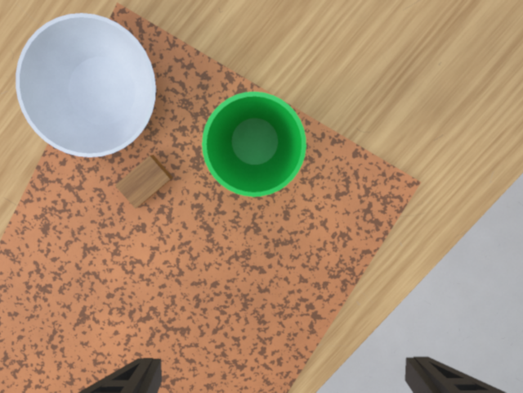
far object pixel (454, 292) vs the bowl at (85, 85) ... pixel (454, 292)
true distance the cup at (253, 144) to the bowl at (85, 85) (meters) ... 0.159
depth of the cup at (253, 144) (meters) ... 0.377
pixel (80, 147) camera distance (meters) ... 0.350
